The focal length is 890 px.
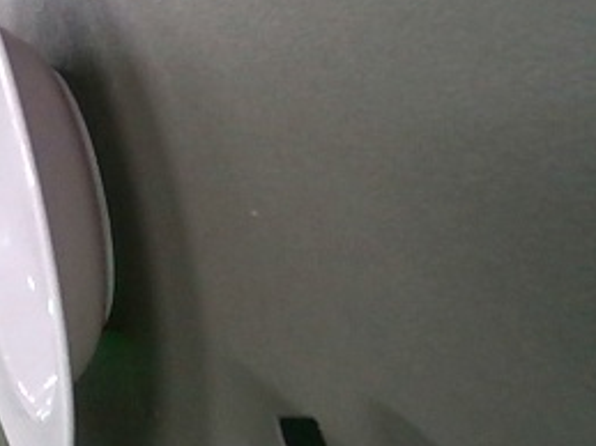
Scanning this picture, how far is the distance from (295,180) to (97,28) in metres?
0.12

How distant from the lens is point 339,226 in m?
0.17

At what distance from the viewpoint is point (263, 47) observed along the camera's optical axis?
181 mm

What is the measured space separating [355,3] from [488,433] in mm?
72

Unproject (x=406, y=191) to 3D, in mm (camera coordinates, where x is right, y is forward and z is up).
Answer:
(17, 151, 5)

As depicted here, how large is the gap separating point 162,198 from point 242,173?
0.05m

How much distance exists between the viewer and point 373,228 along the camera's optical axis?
0.16 metres

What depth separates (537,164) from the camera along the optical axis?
0.13 meters

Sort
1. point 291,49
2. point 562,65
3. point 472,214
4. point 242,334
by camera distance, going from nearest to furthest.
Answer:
point 562,65 < point 472,214 < point 291,49 < point 242,334

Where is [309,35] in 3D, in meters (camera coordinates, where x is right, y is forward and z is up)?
(0.002, 0.166, 0.035)

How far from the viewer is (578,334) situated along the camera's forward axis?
0.416 ft

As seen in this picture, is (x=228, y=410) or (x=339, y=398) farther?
(x=228, y=410)

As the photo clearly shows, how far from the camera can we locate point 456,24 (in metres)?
0.13

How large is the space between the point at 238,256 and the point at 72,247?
0.223 feet

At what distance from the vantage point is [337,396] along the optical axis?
0.612 feet

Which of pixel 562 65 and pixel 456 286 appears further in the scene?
pixel 456 286

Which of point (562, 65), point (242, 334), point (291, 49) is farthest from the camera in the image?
point (242, 334)

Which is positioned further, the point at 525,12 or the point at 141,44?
the point at 141,44

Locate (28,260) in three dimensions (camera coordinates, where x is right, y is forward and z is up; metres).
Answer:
(-0.112, 0.361, -0.016)

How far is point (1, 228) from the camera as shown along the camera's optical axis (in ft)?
1.24

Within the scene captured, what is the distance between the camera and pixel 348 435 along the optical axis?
0.612ft

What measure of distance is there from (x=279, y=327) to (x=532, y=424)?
7.5 cm

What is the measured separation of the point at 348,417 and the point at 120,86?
0.405ft
